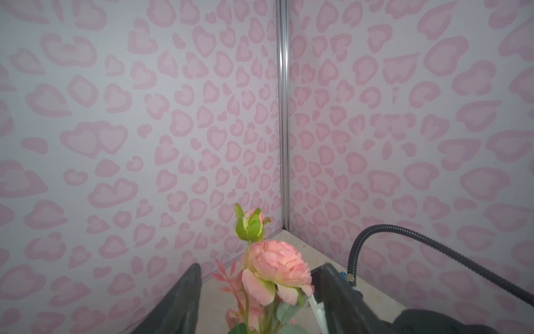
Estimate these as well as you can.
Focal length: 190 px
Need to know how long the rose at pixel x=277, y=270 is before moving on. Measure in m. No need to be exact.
0.06m.
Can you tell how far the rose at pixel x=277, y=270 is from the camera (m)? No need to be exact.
0.16m.
